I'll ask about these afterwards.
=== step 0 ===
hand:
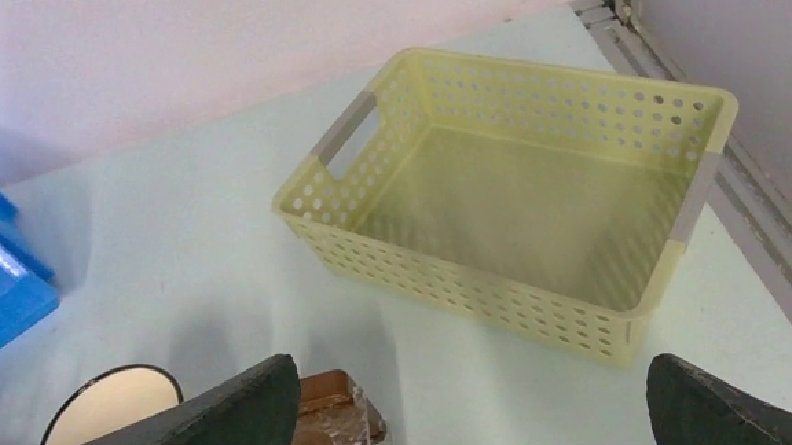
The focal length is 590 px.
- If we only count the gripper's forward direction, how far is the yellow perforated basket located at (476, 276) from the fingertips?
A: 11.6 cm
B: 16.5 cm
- B
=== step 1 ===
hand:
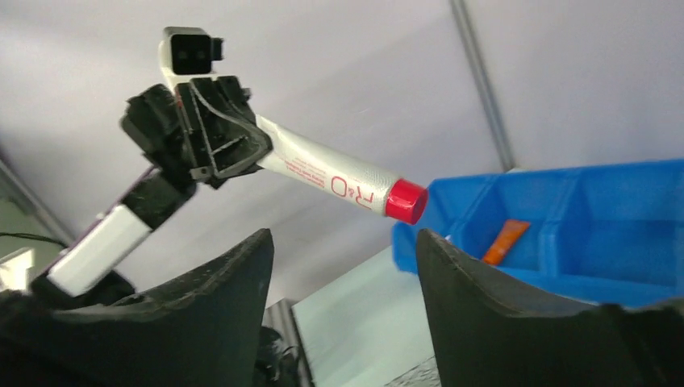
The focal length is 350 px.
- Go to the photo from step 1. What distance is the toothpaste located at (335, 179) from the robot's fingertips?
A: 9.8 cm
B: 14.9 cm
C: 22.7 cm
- A
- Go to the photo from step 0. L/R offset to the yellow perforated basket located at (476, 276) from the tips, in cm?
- 0.3 cm to the right
